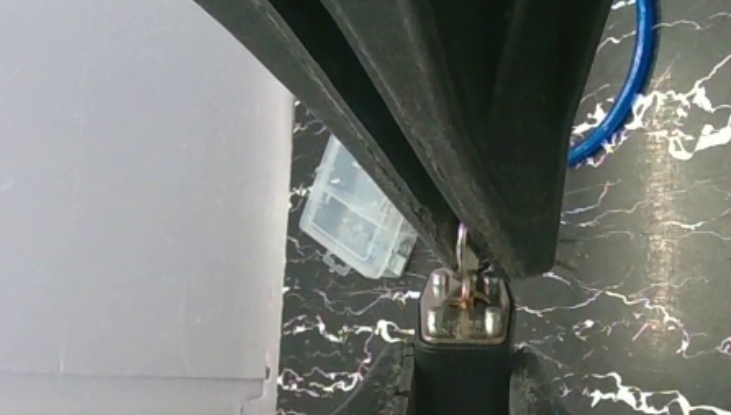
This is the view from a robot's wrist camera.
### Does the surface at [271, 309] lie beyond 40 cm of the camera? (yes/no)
yes

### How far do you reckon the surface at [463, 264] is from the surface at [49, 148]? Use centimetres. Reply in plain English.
That's roughly 68.2 cm.

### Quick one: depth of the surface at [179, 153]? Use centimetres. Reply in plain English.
82.2 cm, roughly.

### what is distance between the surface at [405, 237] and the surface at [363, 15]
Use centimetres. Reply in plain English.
Around 59.2 cm, point to point.

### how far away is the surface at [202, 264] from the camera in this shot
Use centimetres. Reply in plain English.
82.1 cm or so.

